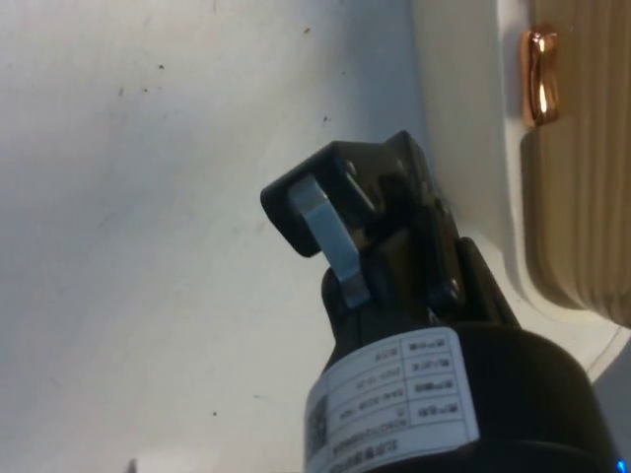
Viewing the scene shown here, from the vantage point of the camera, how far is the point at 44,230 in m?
0.372

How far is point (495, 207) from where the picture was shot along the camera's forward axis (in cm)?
32.6

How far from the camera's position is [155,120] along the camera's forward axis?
1.189ft

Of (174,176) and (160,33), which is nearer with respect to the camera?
(160,33)

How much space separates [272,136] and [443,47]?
0.390 ft

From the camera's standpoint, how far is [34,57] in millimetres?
329

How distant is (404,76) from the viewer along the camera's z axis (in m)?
0.398

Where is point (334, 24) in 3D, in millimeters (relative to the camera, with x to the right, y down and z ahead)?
(10, -136, 368)

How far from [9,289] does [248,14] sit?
0.742 feet

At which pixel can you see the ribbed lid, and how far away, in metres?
(582, 148), 0.263 metres

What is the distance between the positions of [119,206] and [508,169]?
234 millimetres

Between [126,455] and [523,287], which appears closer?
[523,287]

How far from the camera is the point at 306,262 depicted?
442mm

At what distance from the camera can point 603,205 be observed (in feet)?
0.872

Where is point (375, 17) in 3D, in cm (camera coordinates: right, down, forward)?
(3.6, -14.3, 37.4)

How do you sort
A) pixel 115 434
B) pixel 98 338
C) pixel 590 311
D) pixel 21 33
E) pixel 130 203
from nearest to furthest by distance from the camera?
pixel 21 33 < pixel 590 311 < pixel 130 203 < pixel 98 338 < pixel 115 434

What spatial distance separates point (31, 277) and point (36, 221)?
0.129 ft

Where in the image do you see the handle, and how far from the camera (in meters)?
(539,76), 0.256 meters

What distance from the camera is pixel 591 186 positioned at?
268 millimetres
